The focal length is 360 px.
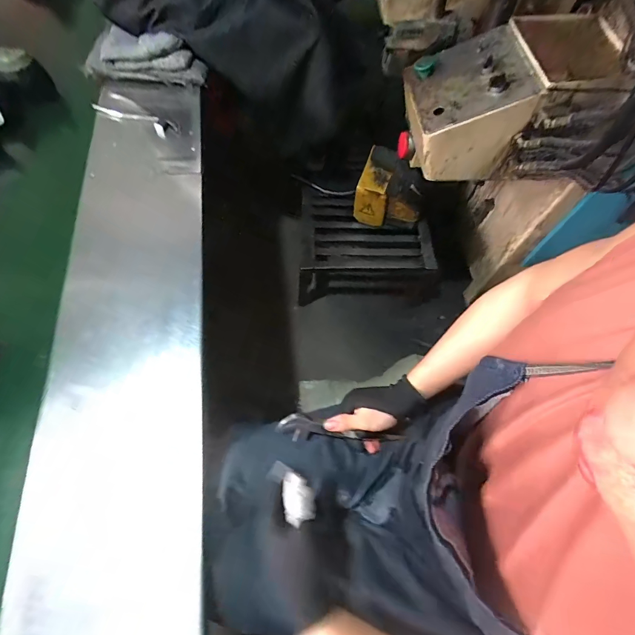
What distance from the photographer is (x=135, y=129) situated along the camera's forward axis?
78.0 cm

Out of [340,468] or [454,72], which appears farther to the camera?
[454,72]

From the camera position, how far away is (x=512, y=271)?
48.32 inches

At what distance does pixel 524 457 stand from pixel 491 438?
0.039 meters

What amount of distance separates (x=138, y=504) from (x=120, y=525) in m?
0.031

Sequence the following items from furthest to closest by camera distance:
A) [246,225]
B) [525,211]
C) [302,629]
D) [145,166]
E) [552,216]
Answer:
[246,225] → [525,211] → [552,216] → [145,166] → [302,629]

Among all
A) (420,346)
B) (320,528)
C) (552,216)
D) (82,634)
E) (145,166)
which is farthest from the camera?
(420,346)

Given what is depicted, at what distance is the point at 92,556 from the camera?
1.539ft

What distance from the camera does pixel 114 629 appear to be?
433 mm

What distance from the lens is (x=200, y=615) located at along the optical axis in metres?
0.453

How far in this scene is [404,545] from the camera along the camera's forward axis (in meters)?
0.519

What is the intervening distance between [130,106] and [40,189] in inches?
12.17

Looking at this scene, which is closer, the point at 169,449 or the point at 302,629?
the point at 302,629

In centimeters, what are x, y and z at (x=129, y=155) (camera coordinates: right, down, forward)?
(-38.7, -33.5, 75.1)

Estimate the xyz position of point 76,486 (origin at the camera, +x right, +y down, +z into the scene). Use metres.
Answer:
(-0.331, 0.232, 0.500)

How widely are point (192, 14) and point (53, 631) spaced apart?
116.4cm

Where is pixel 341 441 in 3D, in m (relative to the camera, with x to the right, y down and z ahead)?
(0.036, 0.186, 0.545)

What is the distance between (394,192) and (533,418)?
108.3 centimetres

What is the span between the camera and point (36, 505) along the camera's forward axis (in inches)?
18.60

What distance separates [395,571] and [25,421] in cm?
57.7

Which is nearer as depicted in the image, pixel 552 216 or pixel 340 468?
pixel 340 468

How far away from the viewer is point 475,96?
2.404ft

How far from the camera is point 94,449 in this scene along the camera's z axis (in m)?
0.524
